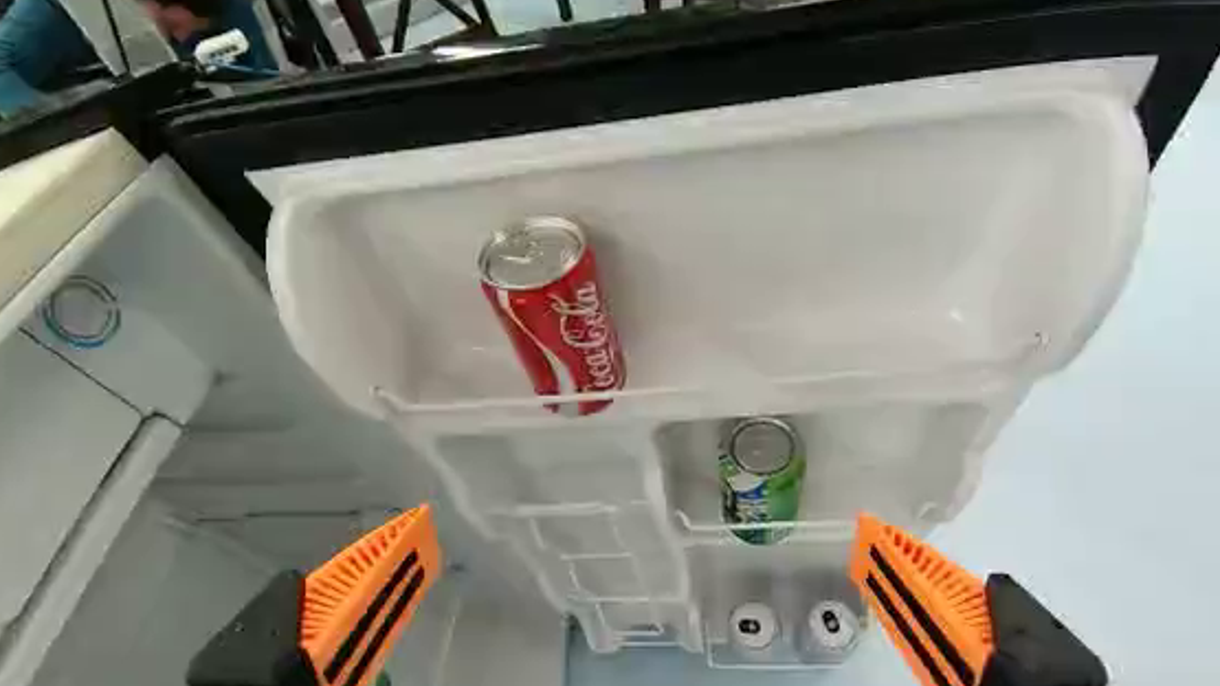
- If the wrist camera were aimed at the green can at pixel (x=759, y=449), which way should it pan to aim at the red can at pixel (x=546, y=291), left or right?
- Left.
- Does the fridge at pixel (x=858, y=203) appear somewhere other than right of the photo's centre?
- No.
- Suppose someone insists the red can at pixel (x=546, y=291) is not closer to the camera than the green can at pixel (x=759, y=449). Are they right or wrong?
- Wrong.
- If the image were mistakenly rotated 180 degrees, which side of centre would the fridge at pixel (x=858, y=203) land on, right or left?
- Left.
